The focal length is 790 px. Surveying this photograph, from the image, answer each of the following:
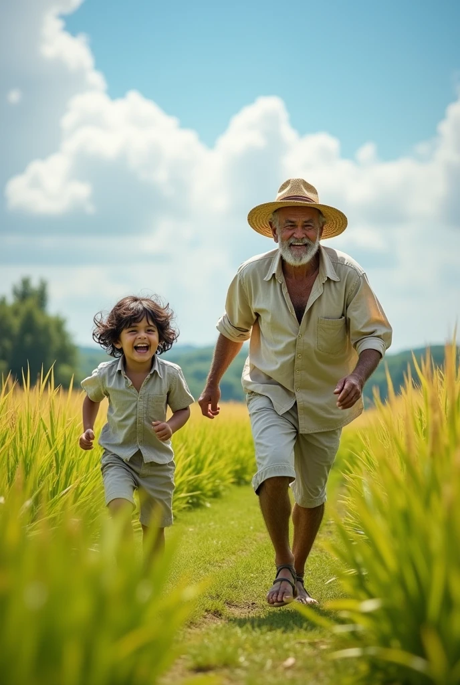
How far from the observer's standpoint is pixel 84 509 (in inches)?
223

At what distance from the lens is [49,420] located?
20.2 feet

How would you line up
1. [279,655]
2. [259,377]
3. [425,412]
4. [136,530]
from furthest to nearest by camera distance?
[136,530], [259,377], [425,412], [279,655]

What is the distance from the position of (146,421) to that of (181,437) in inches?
203

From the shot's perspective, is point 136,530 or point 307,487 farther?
point 136,530

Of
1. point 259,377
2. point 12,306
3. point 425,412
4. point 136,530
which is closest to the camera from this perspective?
point 425,412

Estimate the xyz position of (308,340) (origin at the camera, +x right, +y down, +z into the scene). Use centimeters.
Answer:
(52, -2, 521)

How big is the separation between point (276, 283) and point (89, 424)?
1.55 meters

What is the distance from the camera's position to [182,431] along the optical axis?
10289mm

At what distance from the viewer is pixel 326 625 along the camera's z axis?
2.81 metres

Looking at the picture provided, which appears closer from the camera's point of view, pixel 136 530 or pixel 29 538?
pixel 29 538

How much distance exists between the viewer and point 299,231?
530 centimetres

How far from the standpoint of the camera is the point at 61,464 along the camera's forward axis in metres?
5.67

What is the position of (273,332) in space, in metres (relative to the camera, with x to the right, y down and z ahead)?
(0.29, -0.07, 5.30)

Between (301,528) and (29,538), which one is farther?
(301,528)

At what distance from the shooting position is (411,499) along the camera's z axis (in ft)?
8.77

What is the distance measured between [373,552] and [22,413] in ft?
11.4

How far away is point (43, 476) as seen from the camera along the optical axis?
5.38 metres

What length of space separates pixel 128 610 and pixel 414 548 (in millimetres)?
912

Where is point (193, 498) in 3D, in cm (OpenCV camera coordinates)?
(-45, 191, 972)

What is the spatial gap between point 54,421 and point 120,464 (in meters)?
1.13

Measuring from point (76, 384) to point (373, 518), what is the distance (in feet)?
226

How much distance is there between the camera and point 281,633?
3.62m
